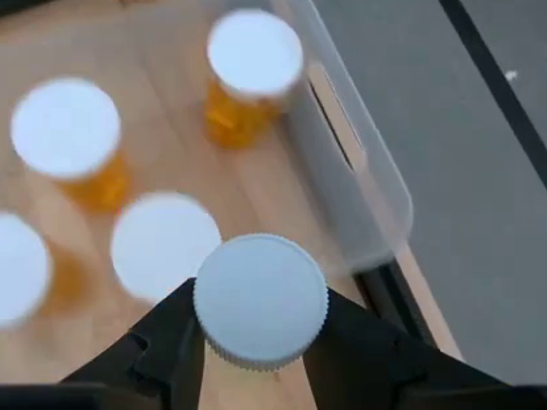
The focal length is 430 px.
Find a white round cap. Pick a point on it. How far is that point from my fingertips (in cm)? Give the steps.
Where the fingertips would meet: pixel (259, 294), depth ≈ 10.9 cm
White round cap: pixel (65, 120), depth ≈ 17.8 cm
Ahead = object depth − fingertip depth = 17.8 − 10.9 = 6.9 cm
Right of the fingertips ≈ -7.5 cm
Down from the fingertips ≈ -6.1 cm
Total distance = √(ahead² + right² + down²) = √(6.9² + (-7.5)² + (-6.1)²) = 11.9 cm
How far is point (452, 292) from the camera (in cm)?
111.3
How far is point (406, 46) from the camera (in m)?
1.275
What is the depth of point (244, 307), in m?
0.085
